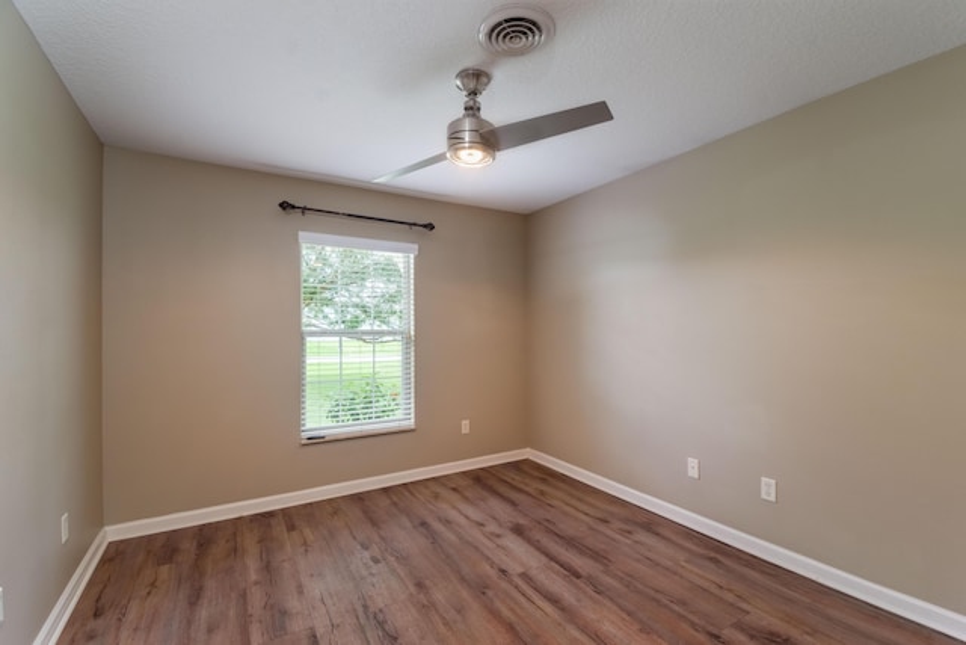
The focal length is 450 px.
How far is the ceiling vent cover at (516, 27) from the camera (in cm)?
170.2
